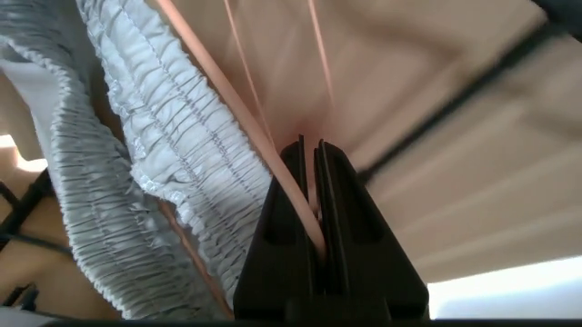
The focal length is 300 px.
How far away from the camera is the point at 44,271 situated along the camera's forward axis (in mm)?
840

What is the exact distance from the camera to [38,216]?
88.5cm

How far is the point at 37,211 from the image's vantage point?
0.889 metres

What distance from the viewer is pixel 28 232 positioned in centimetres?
86.1

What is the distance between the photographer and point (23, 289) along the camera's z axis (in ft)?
2.658
